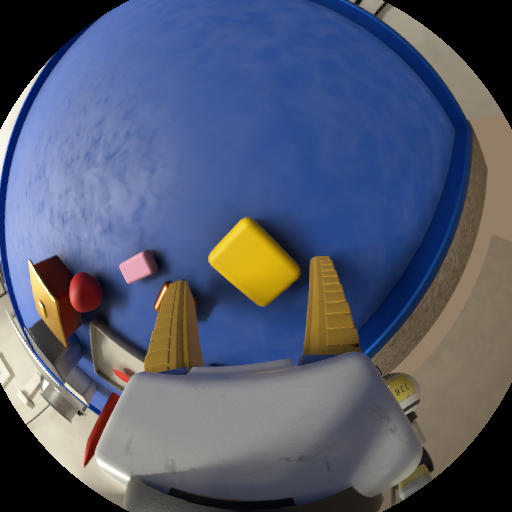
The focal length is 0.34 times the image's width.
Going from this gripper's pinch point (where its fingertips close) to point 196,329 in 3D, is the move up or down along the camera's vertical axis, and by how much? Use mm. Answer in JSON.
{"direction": "down", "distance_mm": 30}

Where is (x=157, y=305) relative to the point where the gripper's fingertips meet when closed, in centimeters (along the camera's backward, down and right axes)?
(-0.4, 3.3, -10.7)

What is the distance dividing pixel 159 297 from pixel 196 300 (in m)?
0.044

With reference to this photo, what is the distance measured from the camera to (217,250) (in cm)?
14.4

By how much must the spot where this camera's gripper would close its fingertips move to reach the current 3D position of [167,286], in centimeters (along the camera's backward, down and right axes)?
(-0.1, 0.9, -9.0)

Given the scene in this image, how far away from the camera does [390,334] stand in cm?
17.4

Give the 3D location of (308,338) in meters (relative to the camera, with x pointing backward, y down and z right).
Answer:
(-0.067, 0.036, 0.023)

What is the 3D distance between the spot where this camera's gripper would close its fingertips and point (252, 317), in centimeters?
6.3

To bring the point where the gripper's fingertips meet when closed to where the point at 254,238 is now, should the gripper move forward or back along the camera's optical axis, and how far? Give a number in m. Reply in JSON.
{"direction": "back", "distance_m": 0.027}

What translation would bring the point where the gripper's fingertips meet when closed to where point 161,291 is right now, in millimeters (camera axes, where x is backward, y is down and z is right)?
(-2, 15, -99)

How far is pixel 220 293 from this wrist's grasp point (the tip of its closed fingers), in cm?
4.7

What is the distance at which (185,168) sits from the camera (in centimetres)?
15.2

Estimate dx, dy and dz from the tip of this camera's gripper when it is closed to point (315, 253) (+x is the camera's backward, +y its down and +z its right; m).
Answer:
(-0.016, -0.027, 0.072)

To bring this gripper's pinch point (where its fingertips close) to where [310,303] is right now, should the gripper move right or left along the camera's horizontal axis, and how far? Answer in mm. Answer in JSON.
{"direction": "right", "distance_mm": 37}

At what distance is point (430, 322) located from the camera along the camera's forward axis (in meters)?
1.404

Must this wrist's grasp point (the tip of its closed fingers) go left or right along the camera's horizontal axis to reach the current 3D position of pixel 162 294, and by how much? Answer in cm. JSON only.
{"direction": "left", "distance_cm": 9.7}

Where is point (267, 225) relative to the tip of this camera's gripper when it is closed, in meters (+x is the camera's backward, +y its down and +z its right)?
(-0.006, -0.055, 0.018)

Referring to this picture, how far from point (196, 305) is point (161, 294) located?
42 mm

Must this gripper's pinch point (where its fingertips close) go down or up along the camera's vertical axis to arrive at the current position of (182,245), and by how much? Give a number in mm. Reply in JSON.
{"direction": "up", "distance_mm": 36}
